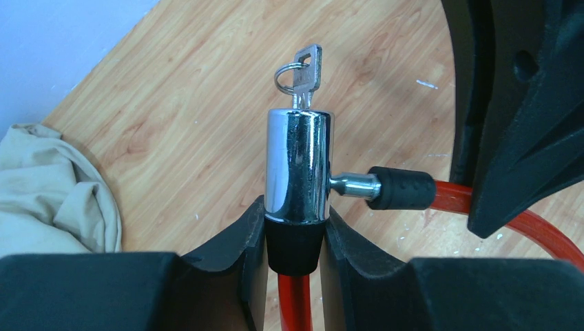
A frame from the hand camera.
Input: Estimate how far from the lens pixel (x=412, y=94) is. Answer in mm. Tell me briefly.
Output: Roughly 359mm.
Input: What is the distance between the camera and pixel (x=173, y=203), in mm? Tell me briefly.
Output: About 373mm.
Input: Estimate the real-world distance between pixel (x=412, y=94) and pixel (x=215, y=72). Answer in mm. Tell me briefly.
Output: About 263mm, straight-line.
Input: Seen from the camera, which is farther off, pixel (x=445, y=69) or pixel (x=299, y=97)? Tell me briefly.
Output: Pixel (x=445, y=69) is farther.
Input: how far away is pixel (x=430, y=81) from the camera in this shot
Answer in mm. Tell me briefly.
Output: 359mm.
Input: How far off is pixel (x=215, y=72) from whoever took this picture, in mm? Tell me briefly.
Output: Somewhere near 413mm.
Input: Is pixel (x=260, y=88) more distant from the camera than 200mm? Return a boolean.
Output: True
Input: Compute the norm of the vector from pixel (x=260, y=88) to pixel (x=430, y=81). Answer in mm. Tell me briefly.
Output: Looks like 213mm.
